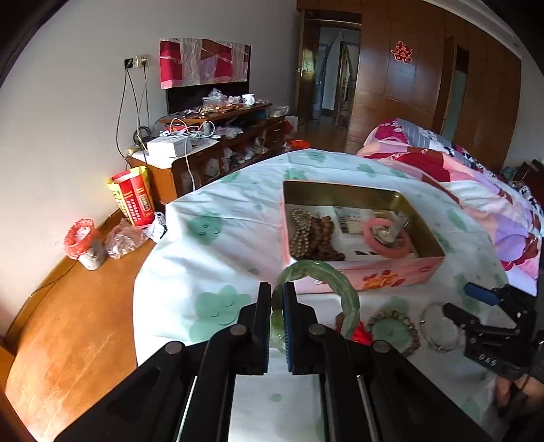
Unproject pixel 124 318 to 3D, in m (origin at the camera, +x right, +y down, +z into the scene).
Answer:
(-0.683, 0.385, 0.714)

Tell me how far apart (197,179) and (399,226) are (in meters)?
1.143

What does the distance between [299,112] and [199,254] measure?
134.19 inches

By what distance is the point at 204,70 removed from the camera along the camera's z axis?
1079 mm

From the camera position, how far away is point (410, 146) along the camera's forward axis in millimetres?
800

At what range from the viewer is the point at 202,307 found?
0.174 m

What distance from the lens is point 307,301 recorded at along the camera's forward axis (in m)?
0.198

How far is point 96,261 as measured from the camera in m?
0.849

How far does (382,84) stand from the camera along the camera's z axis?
204.3 centimetres

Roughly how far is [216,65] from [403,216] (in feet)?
5.378

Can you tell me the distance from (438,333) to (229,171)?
151.6 centimetres

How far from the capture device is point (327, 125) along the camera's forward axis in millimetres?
3616

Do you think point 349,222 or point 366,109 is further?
point 366,109

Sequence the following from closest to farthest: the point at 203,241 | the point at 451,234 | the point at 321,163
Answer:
1. the point at 203,241
2. the point at 451,234
3. the point at 321,163

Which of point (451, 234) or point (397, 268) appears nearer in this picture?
point (397, 268)

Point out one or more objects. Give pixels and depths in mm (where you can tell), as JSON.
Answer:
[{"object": "pale pearl-like strand", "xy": [299, 231]}, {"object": "cloud-print sheet", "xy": [217, 258], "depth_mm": 216}, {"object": "green bangle", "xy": [346, 292]}]

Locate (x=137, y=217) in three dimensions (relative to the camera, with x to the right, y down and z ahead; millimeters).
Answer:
(-823, -103, 1060)

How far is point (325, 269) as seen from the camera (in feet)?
0.456
